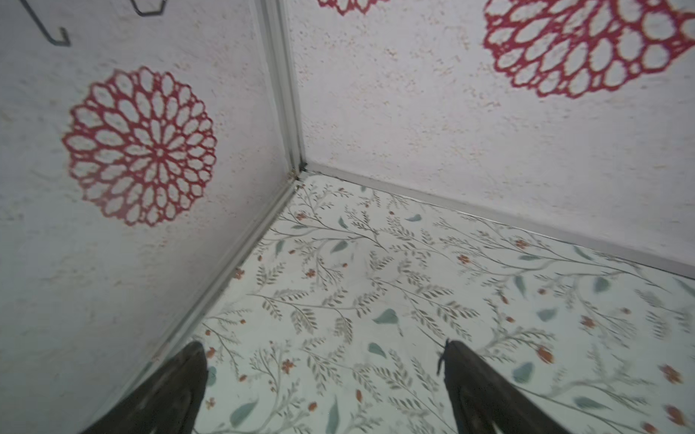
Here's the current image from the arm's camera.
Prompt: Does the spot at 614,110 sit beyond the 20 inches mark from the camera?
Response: no

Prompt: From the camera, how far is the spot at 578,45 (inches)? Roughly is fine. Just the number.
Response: 12

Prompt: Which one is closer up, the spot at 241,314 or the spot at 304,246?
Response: spot at 241,314

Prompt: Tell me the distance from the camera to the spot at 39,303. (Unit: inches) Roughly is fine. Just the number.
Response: 9

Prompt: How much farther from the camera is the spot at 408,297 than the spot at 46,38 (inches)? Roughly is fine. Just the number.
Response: 7

